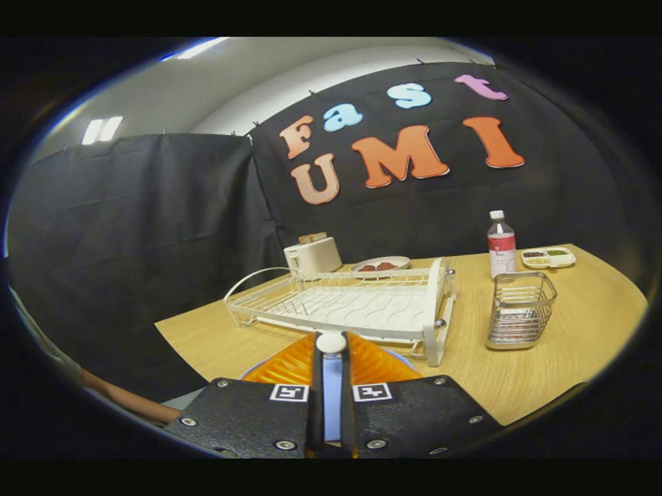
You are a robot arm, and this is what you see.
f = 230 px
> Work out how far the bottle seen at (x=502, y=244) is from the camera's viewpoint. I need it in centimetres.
36.7
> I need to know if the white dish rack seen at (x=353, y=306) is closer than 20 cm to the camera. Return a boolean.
false
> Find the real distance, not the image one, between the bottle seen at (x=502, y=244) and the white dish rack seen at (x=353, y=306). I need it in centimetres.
36.1
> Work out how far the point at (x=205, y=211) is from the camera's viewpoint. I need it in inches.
40.3
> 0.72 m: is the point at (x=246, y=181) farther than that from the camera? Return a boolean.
true
